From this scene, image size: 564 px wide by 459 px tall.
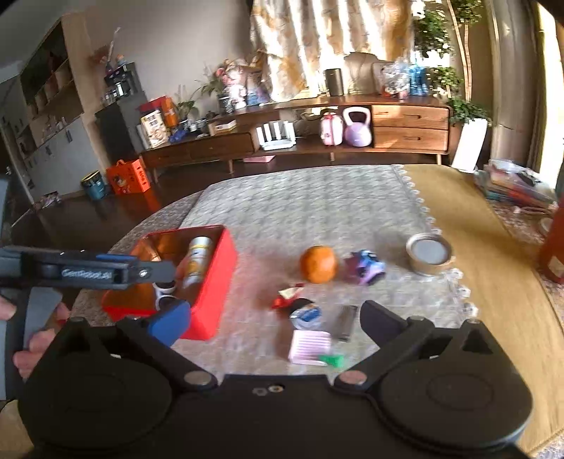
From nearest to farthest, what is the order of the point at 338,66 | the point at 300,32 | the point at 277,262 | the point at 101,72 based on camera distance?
the point at 277,262 → the point at 300,32 → the point at 338,66 → the point at 101,72

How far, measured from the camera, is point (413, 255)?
342mm

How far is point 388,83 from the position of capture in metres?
1.33

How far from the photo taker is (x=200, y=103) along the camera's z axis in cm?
197.6

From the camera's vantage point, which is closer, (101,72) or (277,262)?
(277,262)

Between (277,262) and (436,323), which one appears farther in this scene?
(277,262)

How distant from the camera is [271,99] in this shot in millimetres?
1741

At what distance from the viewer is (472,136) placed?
124.6 cm

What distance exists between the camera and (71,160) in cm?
241.1

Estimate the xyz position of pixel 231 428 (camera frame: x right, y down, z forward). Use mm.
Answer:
(-9, 36, 41)

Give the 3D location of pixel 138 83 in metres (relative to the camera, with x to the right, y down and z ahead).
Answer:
(-1.329, -1.514, 1.928)

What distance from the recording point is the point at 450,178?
527 millimetres

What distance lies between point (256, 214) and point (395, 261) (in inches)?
11.85

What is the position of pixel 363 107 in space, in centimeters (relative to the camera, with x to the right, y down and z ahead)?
(54.0, -83.2, 143.0)

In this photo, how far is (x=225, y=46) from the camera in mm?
1596

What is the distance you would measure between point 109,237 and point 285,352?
188.1 centimetres

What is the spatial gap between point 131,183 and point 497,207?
8.345 feet

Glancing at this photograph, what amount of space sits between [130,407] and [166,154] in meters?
2.30

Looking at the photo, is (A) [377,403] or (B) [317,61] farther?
(B) [317,61]

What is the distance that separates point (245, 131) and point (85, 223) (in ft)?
5.66

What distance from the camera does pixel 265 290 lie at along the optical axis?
380 mm

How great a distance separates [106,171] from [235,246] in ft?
8.03

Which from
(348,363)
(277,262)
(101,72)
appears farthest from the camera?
(101,72)
